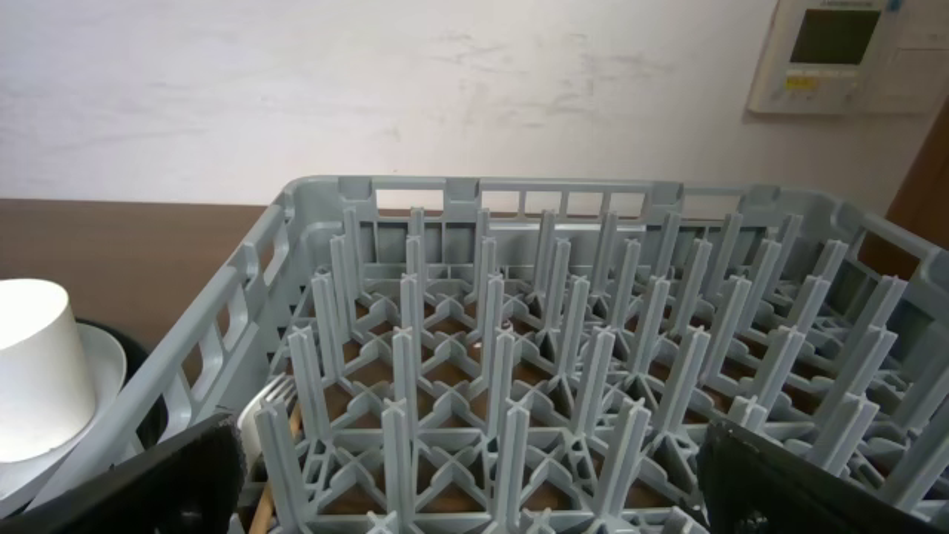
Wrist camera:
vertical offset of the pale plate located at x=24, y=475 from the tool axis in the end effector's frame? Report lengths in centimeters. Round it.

14 centimeters down

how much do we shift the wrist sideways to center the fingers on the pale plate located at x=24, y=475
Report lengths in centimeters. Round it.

24 centimeters to the left

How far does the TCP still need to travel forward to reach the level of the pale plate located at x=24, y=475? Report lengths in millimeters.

111 millimeters

